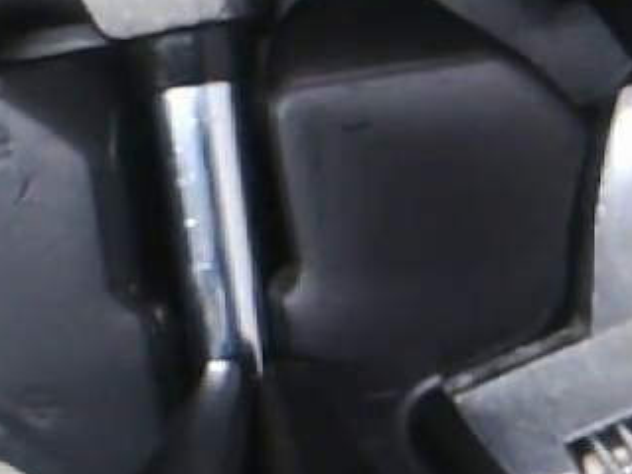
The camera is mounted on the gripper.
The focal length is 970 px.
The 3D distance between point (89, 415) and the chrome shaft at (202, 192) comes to three centimetres.
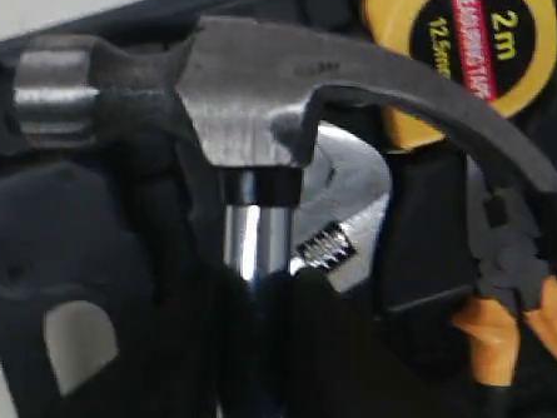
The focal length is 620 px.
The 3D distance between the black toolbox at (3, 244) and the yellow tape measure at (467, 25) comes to sixteen centimetres.
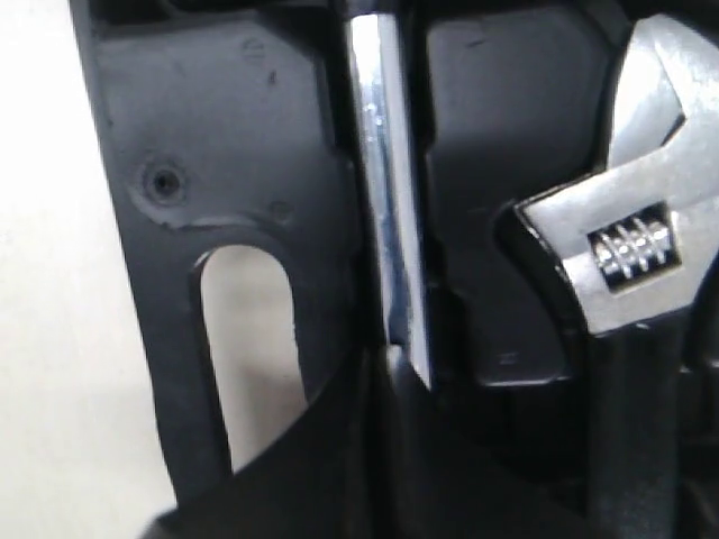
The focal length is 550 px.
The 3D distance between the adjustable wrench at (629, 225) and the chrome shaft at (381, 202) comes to five centimetres.
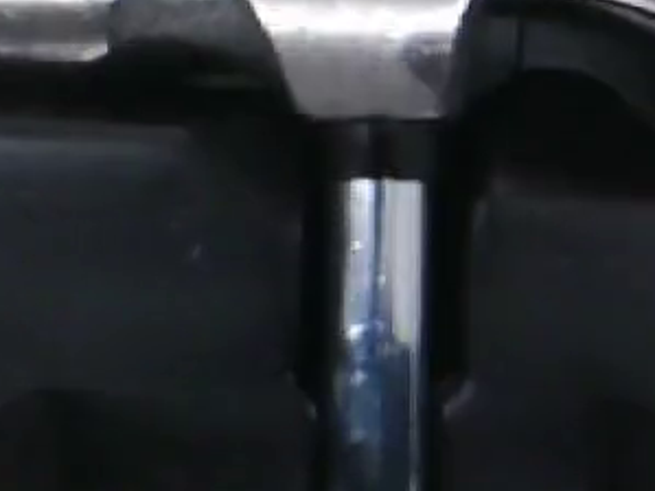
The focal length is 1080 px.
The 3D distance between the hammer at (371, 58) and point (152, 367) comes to four centimetres.
